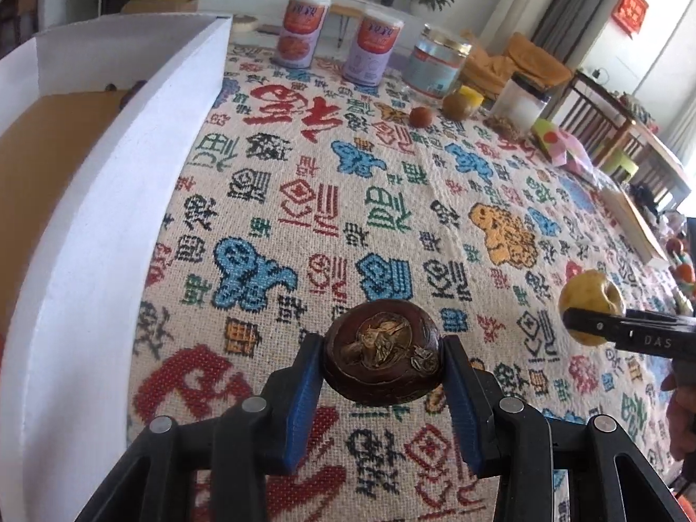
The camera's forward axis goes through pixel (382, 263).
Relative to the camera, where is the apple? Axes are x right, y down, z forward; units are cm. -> 18.3, 3.4, 23.9
